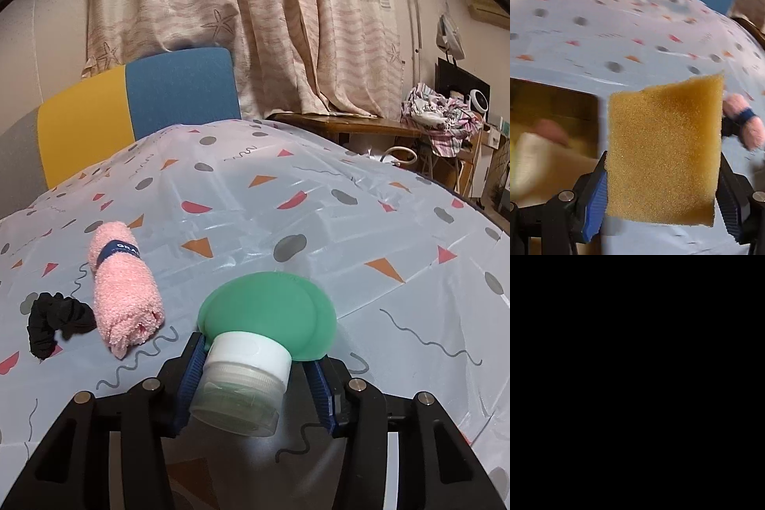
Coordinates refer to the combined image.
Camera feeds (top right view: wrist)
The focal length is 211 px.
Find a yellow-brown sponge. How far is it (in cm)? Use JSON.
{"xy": [665, 151], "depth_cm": 9.4}
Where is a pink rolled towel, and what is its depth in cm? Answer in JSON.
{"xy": [748, 124], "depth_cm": 38.6}
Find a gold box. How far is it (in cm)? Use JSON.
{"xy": [553, 99], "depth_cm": 24.5}
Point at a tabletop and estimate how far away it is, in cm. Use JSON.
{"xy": [598, 38], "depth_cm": 44.0}
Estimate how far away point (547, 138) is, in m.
0.197
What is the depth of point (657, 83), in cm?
40.5
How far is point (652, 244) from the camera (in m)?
0.198
